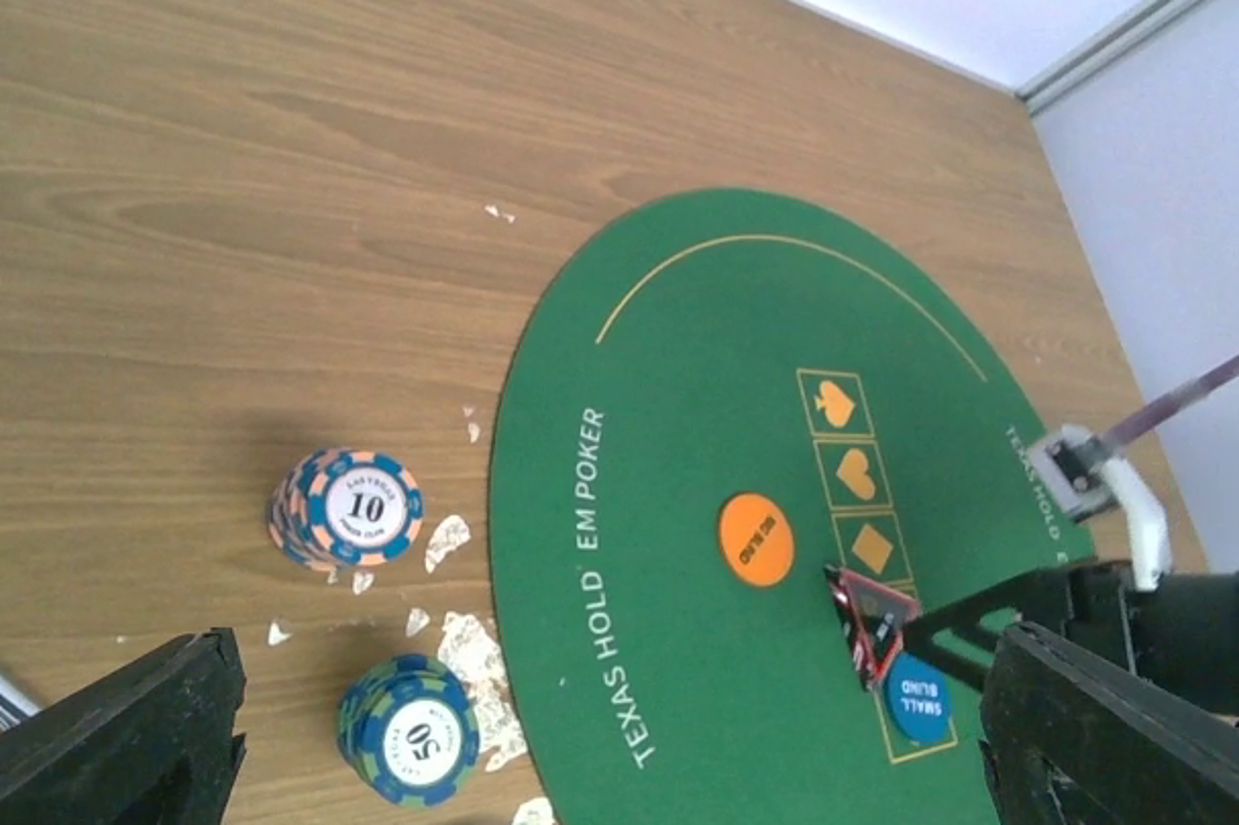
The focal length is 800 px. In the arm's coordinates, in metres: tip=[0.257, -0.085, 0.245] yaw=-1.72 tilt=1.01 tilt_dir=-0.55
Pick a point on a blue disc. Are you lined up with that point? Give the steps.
Blue disc: at (916, 687)
Going straight down, the gripper lands at: (259, 747)
Offset right in the image ≈ 0.336 m
Offset up in the image ≈ 0.032 m
Image right, in the arm's axes = (cos(yaw), sin(yaw)) = (cos(-1.72), sin(-1.72)) = (-0.149, -0.989)
Image up, in the arm's axes = (-sin(yaw), cos(yaw)) = (0.989, -0.149)
Move = offset right × image right + offset up × image up = 0.336 × (-0.149, -0.989) + 0.032 × (0.989, -0.149) = (-0.018, -0.337) m
New position = tip + move = (0.257, -0.085) + (-0.018, -0.337) = (0.239, -0.422) m
Distance to move = √((-0.018)² + (-0.337)²) = 0.337 m
Lined up (within 0.02 m)? 0.337 ≥ 0.02, so no
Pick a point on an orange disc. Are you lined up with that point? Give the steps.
Orange disc: at (757, 540)
Going straight down, the gripper lands at: (259, 747)
Offset right in the image ≈ 0.230 m
Offset up in the image ≈ 0.101 m
Image right, in the arm's axes = (cos(yaw), sin(yaw)) = (cos(-1.72), sin(-1.72)) = (-0.149, -0.989)
Image up, in the arm's axes = (-sin(yaw), cos(yaw)) = (0.989, -0.149)
Move = offset right × image right + offset up × image up = 0.230 × (-0.149, -0.989) + 0.101 × (0.989, -0.149) = (0.066, -0.243) m
New position = tip + move = (0.257, -0.085) + (0.066, -0.243) = (0.323, -0.328) m
Distance to move = √(0.066² + (-0.243)²) = 0.252 m
Lined up (within 0.02 m)? 0.252 ≥ 0.02, so no
